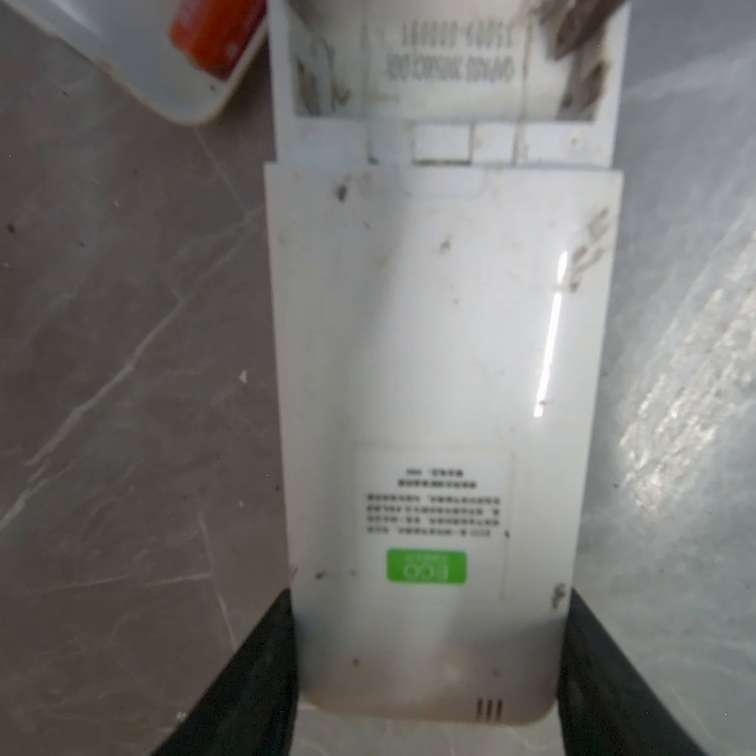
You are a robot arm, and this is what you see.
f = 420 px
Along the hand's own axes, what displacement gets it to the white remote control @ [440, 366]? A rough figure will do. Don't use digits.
Right three millimetres, up fifty-seven millimetres and forward one millimetre
